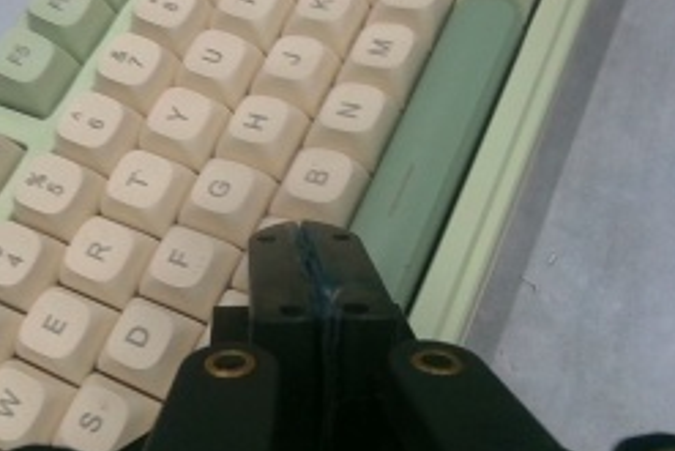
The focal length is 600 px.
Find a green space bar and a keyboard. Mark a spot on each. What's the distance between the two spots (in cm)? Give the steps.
Green space bar: pixel (419, 176), depth ≈ 12.5 cm
Keyboard: pixel (181, 113), depth ≈ 14.0 cm
Difference across the image ≈ 5.5 cm
Depth difference = 14.0 − 12.5 = 1.5 cm
Distance = √(difference across the image² + depth difference²) = √(5.5² + 1.5²) = 5.7 cm
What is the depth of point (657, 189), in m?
0.143
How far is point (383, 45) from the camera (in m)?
0.139
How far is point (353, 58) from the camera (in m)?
0.139
